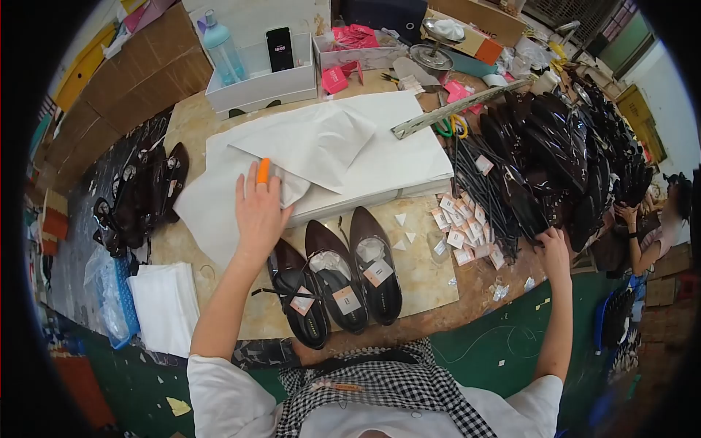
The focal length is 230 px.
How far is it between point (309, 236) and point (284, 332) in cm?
21.6

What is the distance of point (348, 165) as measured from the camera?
1.395 feet

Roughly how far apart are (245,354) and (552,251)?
0.720 metres

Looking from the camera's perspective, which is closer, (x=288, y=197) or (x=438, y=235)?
(x=288, y=197)

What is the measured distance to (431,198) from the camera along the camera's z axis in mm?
509

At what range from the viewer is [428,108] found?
0.602 m

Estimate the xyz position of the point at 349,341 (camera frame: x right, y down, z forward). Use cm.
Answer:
(-3.6, 25.7, 42.2)

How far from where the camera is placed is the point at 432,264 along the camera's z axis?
1.550ft

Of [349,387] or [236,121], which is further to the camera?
[236,121]

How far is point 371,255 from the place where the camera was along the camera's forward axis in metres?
0.435

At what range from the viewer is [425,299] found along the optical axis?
0.453m

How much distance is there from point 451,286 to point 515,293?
0.223 meters

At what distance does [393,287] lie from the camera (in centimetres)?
44.3

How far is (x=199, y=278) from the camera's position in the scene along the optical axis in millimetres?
412

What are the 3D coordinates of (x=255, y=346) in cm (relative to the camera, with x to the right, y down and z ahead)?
(-25.1, 29.0, 40.5)

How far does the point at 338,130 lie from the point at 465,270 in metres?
0.415

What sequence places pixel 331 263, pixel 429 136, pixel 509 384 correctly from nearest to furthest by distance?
1. pixel 331 263
2. pixel 429 136
3. pixel 509 384

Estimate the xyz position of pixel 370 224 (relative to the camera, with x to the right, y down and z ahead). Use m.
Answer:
(0.009, 0.011, 0.458)

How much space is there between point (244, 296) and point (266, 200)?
0.158 meters

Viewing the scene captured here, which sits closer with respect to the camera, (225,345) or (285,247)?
(225,345)

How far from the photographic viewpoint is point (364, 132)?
0.409 m

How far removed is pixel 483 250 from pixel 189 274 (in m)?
0.711

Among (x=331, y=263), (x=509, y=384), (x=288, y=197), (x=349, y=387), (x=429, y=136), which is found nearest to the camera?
(x=349, y=387)
